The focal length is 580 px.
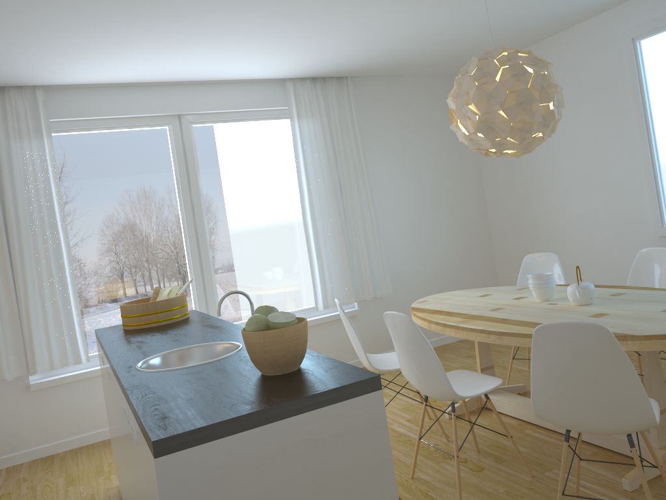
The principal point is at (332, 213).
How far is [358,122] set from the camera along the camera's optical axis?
17.9 ft

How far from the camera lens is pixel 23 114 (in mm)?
4240

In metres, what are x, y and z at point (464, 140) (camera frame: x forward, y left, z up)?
(3.38, -0.77, 0.43)

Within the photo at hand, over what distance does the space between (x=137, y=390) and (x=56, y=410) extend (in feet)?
9.78

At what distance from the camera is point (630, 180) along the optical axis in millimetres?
4567

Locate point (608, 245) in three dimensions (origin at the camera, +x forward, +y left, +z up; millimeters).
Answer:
(4828, -2310, -264)

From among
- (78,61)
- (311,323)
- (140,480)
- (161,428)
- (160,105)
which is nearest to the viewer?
(161,428)

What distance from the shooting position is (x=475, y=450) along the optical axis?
3.21m

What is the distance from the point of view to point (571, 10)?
440 cm

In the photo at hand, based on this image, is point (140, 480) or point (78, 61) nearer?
point (140, 480)

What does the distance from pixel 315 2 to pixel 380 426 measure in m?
2.68

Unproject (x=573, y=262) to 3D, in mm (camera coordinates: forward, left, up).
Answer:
(5177, -2167, -435)

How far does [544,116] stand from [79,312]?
11.5 ft

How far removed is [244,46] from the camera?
161 inches

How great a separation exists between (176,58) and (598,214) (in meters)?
3.63

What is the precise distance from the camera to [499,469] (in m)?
2.94

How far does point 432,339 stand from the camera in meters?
5.69

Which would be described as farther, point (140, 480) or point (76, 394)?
point (76, 394)

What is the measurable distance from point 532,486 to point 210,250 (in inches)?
122

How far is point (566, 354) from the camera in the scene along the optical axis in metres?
2.08

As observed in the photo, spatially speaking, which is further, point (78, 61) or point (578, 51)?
point (578, 51)

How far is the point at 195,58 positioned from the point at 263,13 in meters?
0.88

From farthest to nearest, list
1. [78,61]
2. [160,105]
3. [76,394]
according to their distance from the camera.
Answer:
[160,105] > [76,394] > [78,61]
